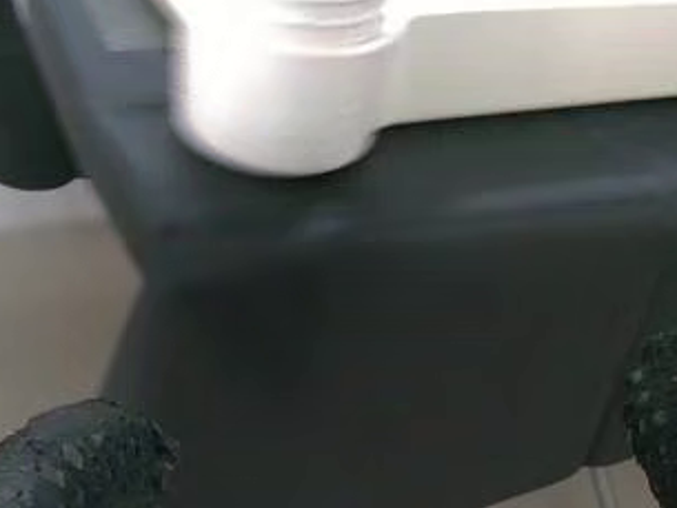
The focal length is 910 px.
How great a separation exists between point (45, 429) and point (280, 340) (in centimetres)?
14.8

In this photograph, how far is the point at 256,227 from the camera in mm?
220

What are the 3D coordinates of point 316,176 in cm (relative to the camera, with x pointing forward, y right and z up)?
(23.7, -0.6, 2.0)

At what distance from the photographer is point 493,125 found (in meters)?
0.273

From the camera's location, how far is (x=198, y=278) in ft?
0.701

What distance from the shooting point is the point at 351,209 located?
9.03 inches

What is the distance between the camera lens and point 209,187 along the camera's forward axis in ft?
0.743

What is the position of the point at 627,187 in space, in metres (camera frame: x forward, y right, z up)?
(0.269, 0.085, 0.020)

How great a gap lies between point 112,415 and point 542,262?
19.1 cm

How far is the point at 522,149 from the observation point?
0.874 feet

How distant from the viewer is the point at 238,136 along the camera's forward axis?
23.0 cm

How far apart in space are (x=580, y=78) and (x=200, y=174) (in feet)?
0.432

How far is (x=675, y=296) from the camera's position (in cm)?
29.3

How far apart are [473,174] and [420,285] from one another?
0.035 meters

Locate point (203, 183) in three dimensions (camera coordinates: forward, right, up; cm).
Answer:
(22.8, -3.4, 1.7)

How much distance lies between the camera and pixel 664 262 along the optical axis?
282mm
